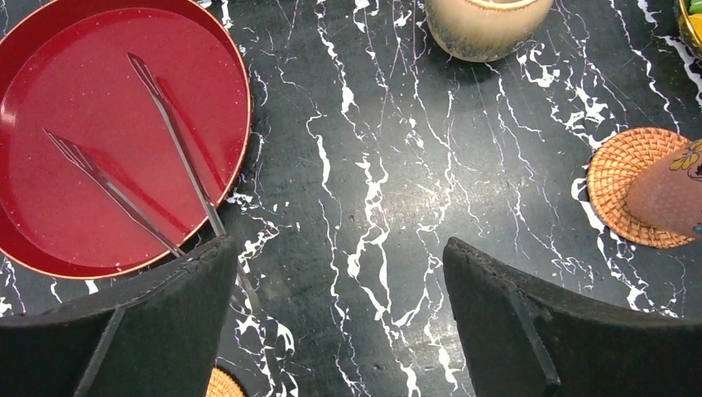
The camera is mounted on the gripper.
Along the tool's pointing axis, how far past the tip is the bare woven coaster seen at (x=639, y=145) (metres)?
~0.160 metres.
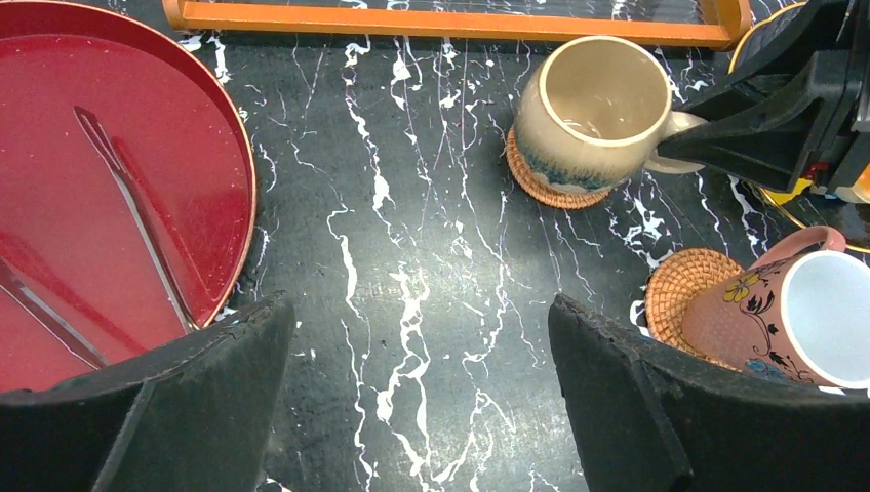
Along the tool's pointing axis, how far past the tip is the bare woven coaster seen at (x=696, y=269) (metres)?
~0.143 metres.
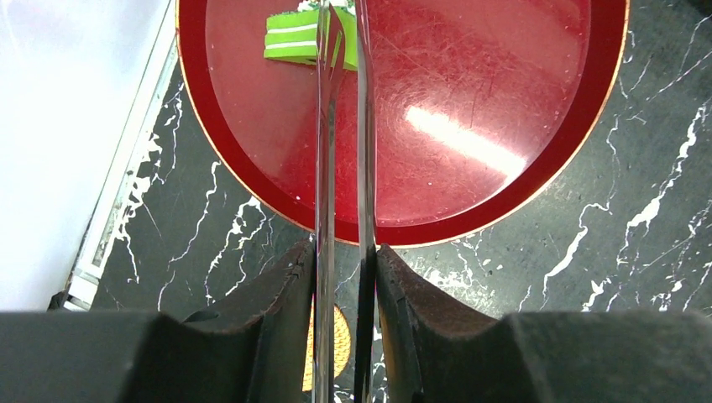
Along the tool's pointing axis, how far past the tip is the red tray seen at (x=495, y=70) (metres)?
~0.163 metres.
